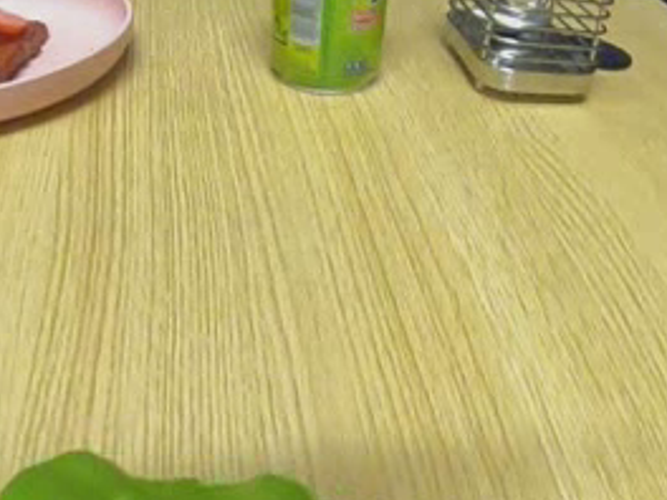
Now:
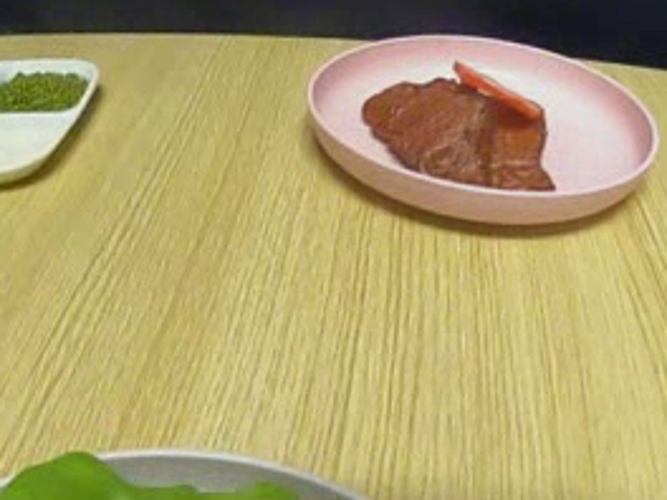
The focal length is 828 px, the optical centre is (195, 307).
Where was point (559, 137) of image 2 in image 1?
[50, 47]
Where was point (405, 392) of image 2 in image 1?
out of view
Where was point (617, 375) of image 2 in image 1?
[13, 250]
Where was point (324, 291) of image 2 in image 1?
out of view
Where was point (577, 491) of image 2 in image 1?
out of view
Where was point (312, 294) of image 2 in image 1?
out of view
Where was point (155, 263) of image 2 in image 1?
out of view
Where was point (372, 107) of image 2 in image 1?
out of view
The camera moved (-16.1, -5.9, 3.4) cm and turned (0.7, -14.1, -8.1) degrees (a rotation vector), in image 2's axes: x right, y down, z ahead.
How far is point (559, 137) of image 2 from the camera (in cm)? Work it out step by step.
Same point in image 1: (50, 47)
Lens distortion: too large to triangulate
Depth ≈ 45.8 cm
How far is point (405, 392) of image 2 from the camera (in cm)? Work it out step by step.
Same point in image 1: out of view, so can't triangulate
Depth ≈ 31.3 cm
